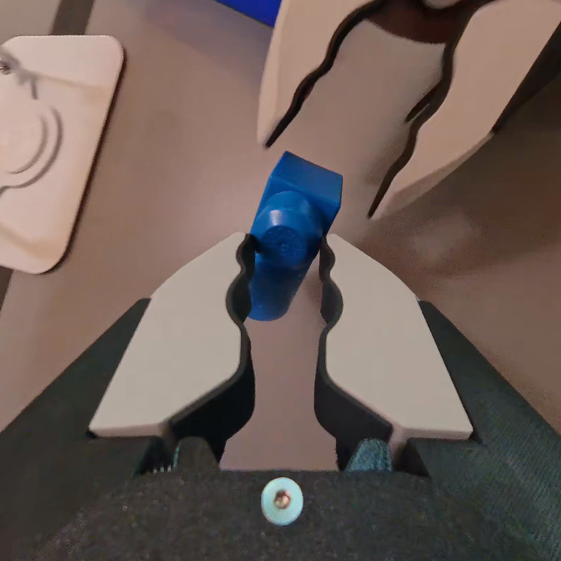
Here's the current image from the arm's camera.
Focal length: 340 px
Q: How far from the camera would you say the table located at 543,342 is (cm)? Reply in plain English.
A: Close to 19.4 centimeters.
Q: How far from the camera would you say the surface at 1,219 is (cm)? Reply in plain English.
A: Close to 32.3 centimeters.
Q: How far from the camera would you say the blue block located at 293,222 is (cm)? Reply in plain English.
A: Close to 12.2 centimeters.
